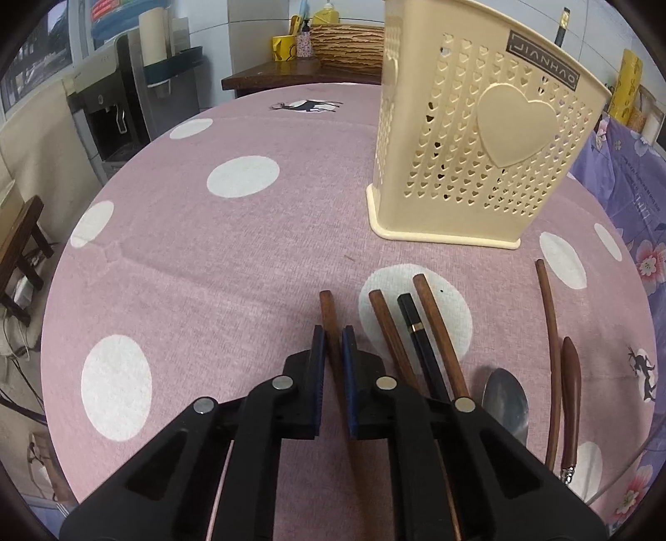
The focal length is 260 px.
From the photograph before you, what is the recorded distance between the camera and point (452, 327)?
134 mm

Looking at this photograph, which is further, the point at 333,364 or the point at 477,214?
the point at 477,214

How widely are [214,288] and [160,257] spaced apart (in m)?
0.058

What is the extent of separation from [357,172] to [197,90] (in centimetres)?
80.6

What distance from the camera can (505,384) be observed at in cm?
9.6

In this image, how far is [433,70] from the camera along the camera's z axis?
78mm

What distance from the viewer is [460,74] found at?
77 millimetres

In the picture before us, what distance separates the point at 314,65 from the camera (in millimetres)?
576

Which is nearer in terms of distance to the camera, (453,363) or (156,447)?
(156,447)

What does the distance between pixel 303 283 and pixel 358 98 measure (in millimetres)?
370

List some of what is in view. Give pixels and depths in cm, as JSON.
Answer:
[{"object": "cream perforated plastic utensil basket", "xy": [479, 158], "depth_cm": 11.4}]

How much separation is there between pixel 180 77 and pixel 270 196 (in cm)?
73.9

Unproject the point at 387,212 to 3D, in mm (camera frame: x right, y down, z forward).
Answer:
(35, -37, 158)

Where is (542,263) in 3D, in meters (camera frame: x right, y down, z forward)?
(0.174, -0.005, 0.160)

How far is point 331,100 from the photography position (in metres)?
0.350

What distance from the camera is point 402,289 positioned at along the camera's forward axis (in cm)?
14.8

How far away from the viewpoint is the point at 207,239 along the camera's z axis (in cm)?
16.6

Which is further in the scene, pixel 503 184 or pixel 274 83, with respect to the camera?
pixel 274 83
